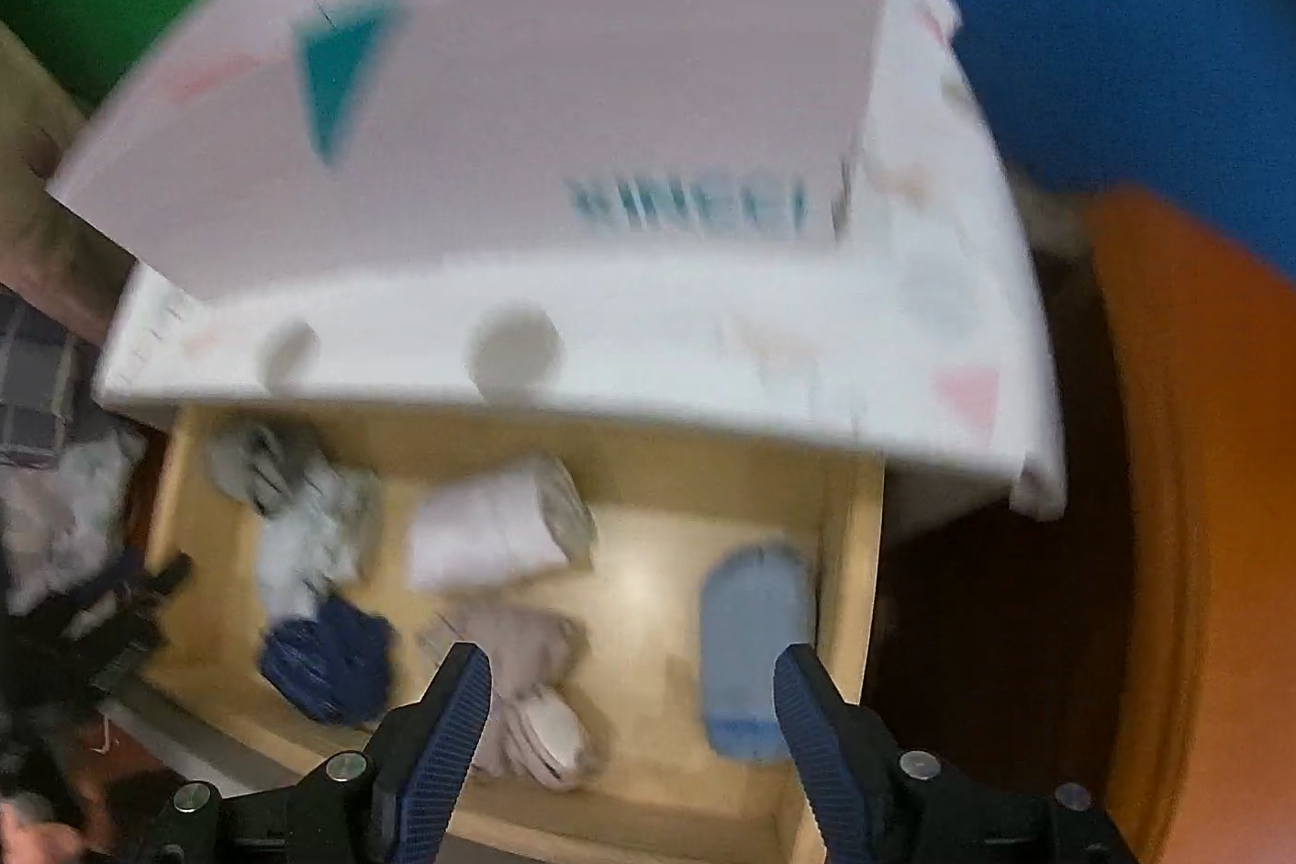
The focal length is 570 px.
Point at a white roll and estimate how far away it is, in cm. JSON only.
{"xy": [508, 524], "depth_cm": 26.8}
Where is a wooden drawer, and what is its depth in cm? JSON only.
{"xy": [671, 814], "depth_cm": 25.7}
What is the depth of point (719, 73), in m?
0.108
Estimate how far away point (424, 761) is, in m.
0.076
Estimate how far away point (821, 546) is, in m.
0.276
